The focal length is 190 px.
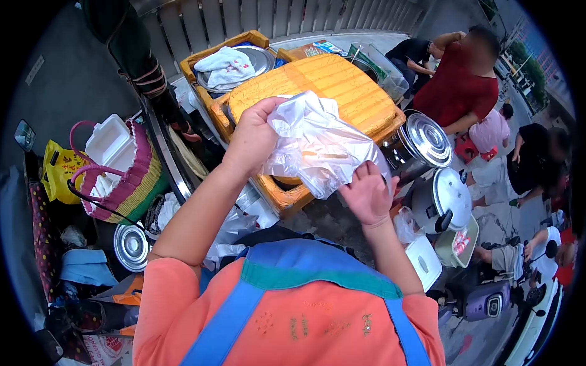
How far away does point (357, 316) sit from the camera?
0.596ft

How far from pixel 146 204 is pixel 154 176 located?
0.399 ft

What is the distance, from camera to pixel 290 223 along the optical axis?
1.361 m

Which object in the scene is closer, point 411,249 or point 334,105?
point 334,105

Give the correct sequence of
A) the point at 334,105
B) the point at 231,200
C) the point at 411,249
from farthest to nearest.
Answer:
the point at 411,249 → the point at 334,105 → the point at 231,200

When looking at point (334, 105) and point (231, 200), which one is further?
point (334, 105)

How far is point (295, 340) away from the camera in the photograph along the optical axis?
155mm

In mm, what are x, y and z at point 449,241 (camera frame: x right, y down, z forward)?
(937, 338, 828)

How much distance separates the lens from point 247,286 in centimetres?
20.0

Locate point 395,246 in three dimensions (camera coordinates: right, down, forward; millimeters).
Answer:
(207, 126, 333)

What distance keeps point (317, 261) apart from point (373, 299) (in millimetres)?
115

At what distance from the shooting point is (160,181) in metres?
0.530

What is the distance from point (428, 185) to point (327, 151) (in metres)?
1.012

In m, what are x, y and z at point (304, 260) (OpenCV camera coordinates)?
(0.019, 0.124, 0.294)

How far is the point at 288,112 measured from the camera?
220mm

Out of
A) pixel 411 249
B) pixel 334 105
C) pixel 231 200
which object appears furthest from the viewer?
pixel 411 249

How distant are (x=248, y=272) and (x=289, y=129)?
0.609 feet

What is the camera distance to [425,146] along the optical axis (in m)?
0.696

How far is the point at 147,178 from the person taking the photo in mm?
469

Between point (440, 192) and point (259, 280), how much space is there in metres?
0.900

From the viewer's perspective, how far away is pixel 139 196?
47.2 cm

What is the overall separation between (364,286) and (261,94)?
1.821 feet

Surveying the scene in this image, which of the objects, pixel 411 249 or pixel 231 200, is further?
pixel 411 249
